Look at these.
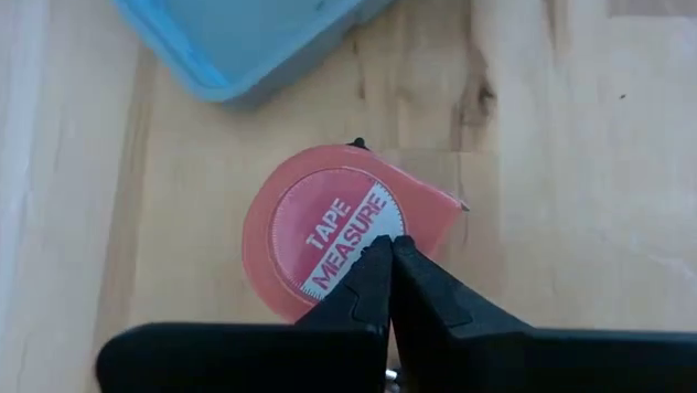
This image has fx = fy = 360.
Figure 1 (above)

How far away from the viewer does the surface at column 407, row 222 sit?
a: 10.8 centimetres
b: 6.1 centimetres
a: 10.8 centimetres
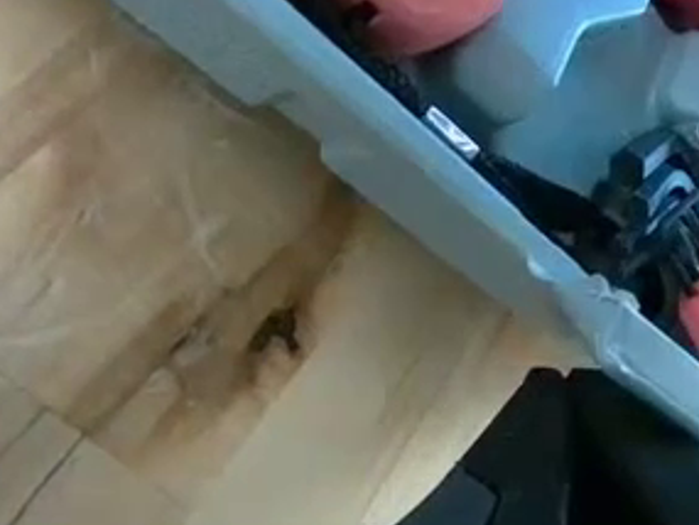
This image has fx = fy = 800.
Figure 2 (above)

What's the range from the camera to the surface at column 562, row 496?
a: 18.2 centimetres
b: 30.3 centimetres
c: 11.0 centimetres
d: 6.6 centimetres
d: 6.6 centimetres
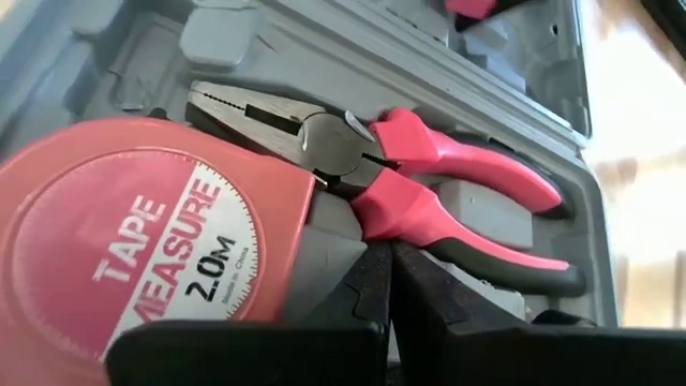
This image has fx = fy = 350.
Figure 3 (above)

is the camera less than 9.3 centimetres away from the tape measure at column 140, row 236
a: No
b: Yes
b: Yes
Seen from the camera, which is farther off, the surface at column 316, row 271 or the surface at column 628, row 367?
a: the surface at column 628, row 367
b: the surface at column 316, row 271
b: the surface at column 316, row 271
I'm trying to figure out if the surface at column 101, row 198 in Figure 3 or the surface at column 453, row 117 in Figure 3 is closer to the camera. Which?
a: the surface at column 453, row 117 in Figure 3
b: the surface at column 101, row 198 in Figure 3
b: the surface at column 101, row 198 in Figure 3
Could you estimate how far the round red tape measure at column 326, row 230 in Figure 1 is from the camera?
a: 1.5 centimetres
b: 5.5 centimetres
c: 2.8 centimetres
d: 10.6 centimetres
d: 10.6 centimetres
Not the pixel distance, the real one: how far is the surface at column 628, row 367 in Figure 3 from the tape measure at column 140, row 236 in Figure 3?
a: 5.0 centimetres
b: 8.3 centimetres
b: 8.3 centimetres
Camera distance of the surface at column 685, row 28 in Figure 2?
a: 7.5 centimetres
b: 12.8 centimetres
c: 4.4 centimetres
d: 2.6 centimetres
b: 12.8 centimetres
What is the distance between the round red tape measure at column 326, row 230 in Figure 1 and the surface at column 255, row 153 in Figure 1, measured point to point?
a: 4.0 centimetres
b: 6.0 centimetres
a: 4.0 centimetres
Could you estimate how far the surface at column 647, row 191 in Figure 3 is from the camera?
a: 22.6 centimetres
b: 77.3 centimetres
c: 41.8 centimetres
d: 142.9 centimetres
a: 22.6 centimetres
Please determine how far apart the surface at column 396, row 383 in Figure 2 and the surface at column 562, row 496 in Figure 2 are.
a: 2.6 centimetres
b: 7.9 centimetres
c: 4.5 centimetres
c: 4.5 centimetres
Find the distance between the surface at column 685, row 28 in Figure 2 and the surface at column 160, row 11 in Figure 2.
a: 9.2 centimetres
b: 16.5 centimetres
a: 9.2 centimetres
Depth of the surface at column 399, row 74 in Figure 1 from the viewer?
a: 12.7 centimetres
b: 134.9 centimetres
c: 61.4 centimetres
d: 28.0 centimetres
a: 12.7 centimetres
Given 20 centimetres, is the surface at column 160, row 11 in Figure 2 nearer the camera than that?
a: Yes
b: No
a: Yes
